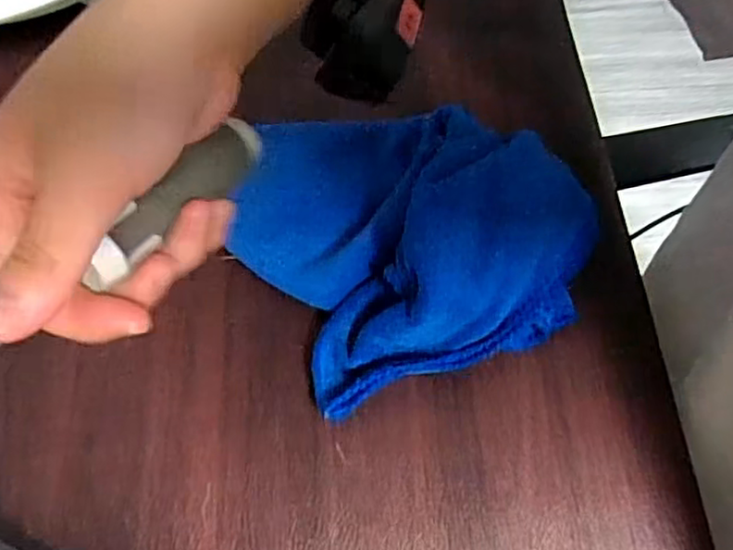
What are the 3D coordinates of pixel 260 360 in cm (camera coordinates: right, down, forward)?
(-5.7, 4.6, 35.6)

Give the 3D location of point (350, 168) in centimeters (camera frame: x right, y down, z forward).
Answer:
(-0.9, -6.0, 36.8)

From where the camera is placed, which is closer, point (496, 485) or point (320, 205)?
point (496, 485)

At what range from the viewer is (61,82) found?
7.50 inches

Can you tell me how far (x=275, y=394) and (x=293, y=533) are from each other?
70 mm

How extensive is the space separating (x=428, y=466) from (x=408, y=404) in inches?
1.30

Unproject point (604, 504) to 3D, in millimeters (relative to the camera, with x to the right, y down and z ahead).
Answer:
(117, 113, 315)

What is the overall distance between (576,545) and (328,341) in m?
0.16

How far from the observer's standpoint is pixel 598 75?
1.778 feet

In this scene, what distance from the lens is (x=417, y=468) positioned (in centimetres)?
32.6

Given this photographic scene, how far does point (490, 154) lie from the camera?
12.61 inches

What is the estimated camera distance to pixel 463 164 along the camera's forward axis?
314mm

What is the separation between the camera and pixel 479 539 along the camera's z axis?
1.016 feet

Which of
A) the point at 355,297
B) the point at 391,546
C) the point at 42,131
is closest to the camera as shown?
the point at 42,131

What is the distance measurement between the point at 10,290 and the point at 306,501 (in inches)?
7.34

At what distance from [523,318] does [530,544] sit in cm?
10.9

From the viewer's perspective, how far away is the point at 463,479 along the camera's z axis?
1.058 ft

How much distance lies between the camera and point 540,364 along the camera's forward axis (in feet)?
1.15

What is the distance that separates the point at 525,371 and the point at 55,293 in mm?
239

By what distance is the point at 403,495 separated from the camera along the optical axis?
1.053 ft

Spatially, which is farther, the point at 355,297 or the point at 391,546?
the point at 355,297

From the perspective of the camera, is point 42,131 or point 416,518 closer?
point 42,131

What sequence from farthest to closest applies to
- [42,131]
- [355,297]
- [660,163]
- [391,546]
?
[660,163] → [355,297] → [391,546] → [42,131]
